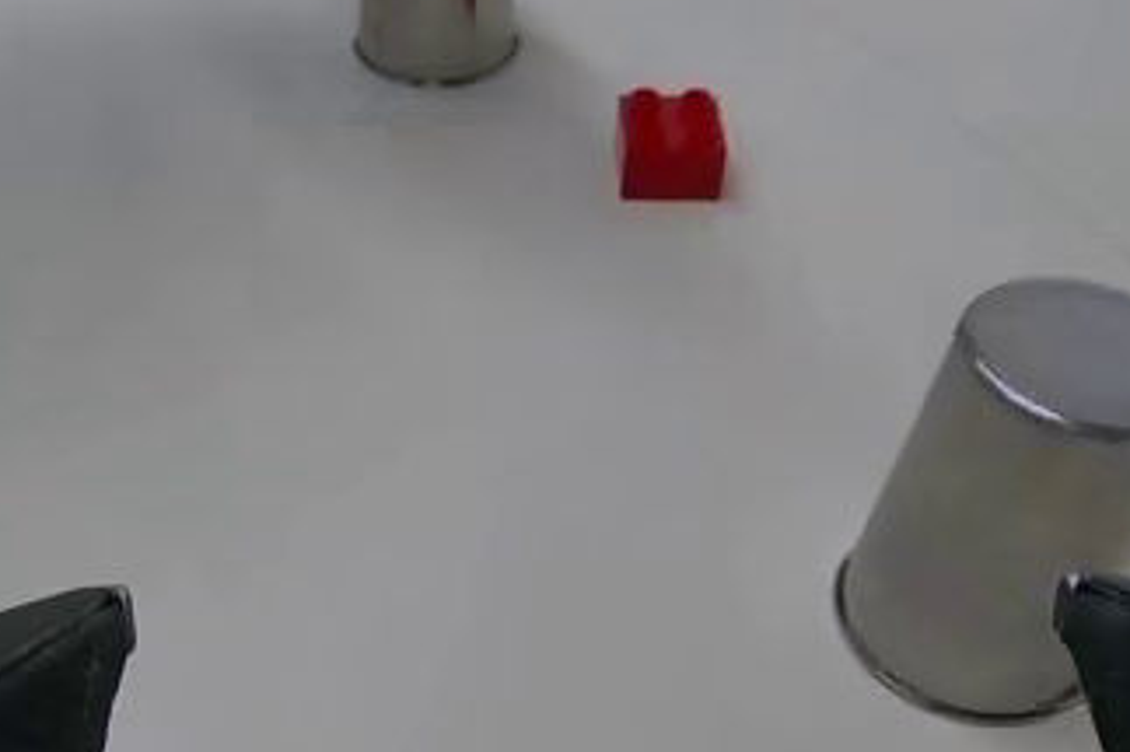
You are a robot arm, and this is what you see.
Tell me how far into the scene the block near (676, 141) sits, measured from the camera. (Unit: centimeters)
It's about 41.3 centimeters away.
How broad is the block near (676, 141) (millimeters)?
About 32 millimeters, judging by the image.
